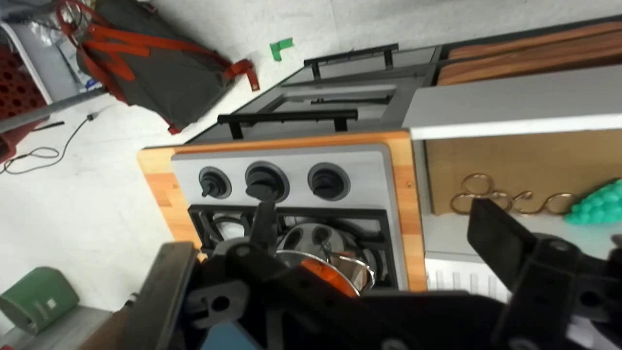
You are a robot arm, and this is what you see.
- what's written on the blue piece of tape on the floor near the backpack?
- the tape there is actually green, not blue, and i don't see any writing on it.
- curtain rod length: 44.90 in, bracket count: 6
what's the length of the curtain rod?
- 44.90 in
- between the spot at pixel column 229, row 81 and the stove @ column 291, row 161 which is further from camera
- the spot at pixel column 229, row 81
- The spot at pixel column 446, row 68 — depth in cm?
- ~63.6 centimetres
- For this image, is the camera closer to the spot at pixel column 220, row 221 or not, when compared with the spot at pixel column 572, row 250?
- no
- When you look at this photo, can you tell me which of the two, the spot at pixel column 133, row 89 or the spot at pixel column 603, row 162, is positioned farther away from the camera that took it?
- the spot at pixel column 133, row 89
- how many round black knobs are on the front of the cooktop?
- three
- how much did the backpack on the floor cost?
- i can't tell its price from the photo.
